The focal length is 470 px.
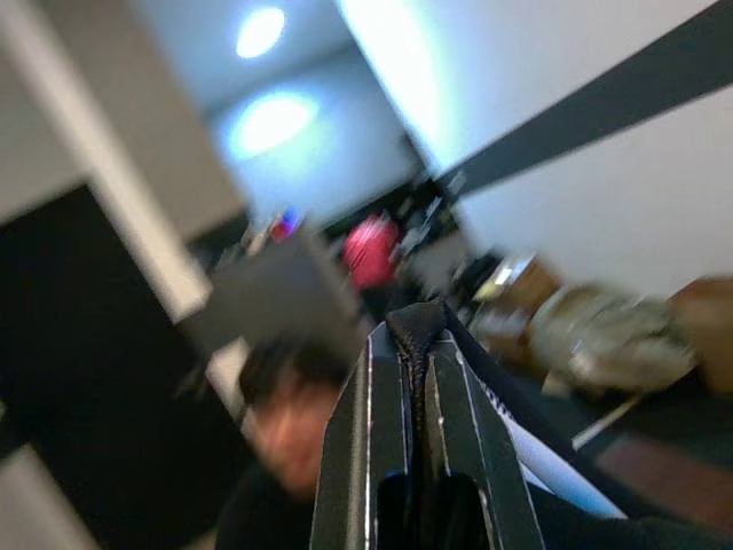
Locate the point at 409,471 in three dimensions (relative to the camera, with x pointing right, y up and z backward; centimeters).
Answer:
(0.6, -2.9, -6.8)

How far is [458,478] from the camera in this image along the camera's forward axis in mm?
66

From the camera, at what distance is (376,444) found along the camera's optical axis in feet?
0.229

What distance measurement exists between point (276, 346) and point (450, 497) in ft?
2.405

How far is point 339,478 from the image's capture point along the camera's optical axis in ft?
0.224

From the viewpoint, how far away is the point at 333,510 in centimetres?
6.5

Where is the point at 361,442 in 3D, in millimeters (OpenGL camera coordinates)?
(-1, -26, -70)

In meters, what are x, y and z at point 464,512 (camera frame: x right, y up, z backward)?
(0.013, -0.034, -0.066)

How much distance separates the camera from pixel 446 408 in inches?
2.99

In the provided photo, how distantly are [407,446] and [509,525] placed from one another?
0.017 meters

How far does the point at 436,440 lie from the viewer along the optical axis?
0.235 ft

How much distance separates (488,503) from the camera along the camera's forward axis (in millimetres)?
63

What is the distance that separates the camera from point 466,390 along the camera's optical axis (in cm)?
8.0

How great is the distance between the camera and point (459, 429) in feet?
0.238
